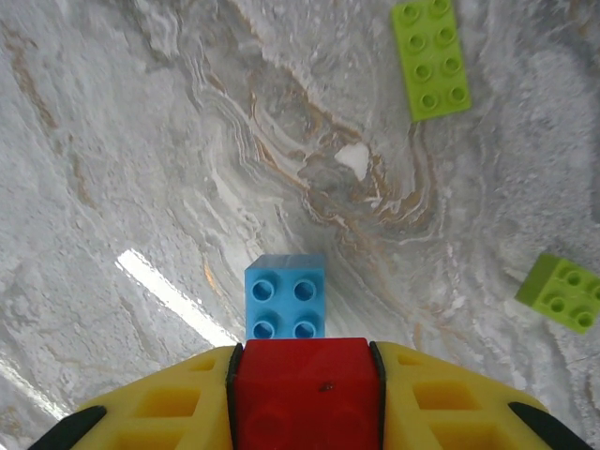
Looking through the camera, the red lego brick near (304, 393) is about 8 centimeters away.
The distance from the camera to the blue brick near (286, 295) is 14 centimeters.
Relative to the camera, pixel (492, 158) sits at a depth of 21 centimeters.
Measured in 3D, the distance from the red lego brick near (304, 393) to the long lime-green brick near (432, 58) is 19 centimeters.
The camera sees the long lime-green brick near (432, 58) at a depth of 20 centimeters.
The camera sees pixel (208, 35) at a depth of 21 centimeters.
